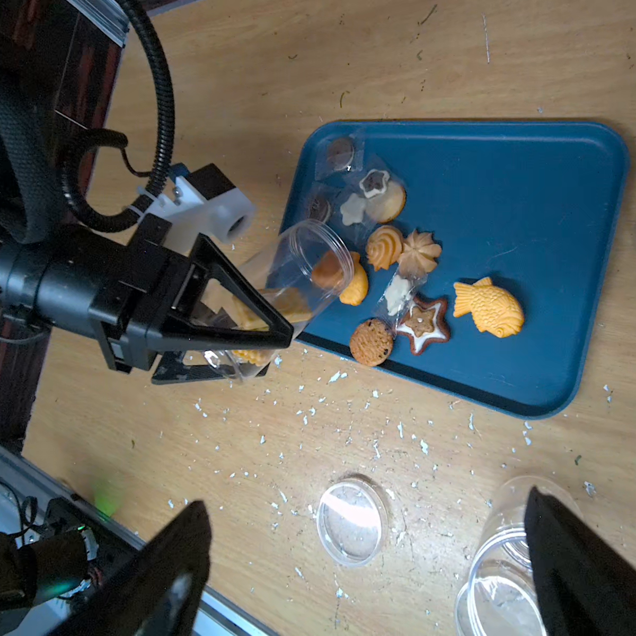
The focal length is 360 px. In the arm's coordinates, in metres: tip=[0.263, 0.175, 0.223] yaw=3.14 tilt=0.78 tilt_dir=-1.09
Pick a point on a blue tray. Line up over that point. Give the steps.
Blue tray: pixel (537, 221)
Spot straight below the gripper: (478, 436)
Offset right in the image ≈ 0.056 m
Offset up in the image ≈ 0.161 m
Image right, in the arm's axes = (cos(yaw), sin(yaw)) = (cos(3.14), sin(3.14)) = (-1.000, 0.002)
Image up, in the arm's axes = (-sin(yaw), cos(yaw)) = (-0.002, -1.000)
Move = offset right × image right + offset up × image up = 0.056 × (-1.000, 0.002) + 0.161 × (-0.002, -1.000) = (-0.056, -0.161) m
Goal = tip + move = (0.263, 0.175) + (-0.056, -0.161) = (0.207, 0.014) m
Distance to move = √((-0.056)² + (-0.161)²) = 0.170 m
Lined up to begin with (within 0.02 m)? 0.170 ≥ 0.02, so no
